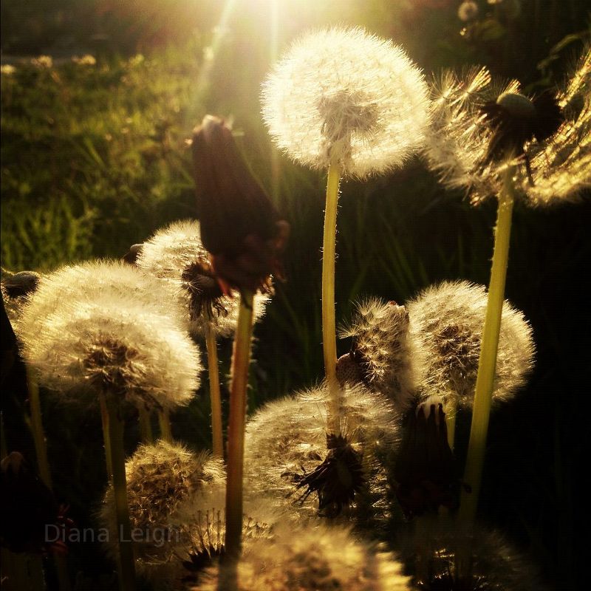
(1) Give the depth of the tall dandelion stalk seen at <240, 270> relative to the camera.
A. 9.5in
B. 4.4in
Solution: A
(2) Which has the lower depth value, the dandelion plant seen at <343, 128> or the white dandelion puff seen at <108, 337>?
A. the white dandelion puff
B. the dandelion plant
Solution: A
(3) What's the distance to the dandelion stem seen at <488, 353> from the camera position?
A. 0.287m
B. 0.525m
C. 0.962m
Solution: A
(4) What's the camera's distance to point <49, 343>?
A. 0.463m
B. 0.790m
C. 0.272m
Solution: C
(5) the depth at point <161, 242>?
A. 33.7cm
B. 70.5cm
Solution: A
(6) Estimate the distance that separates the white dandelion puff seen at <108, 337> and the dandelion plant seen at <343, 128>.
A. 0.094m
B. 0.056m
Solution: A
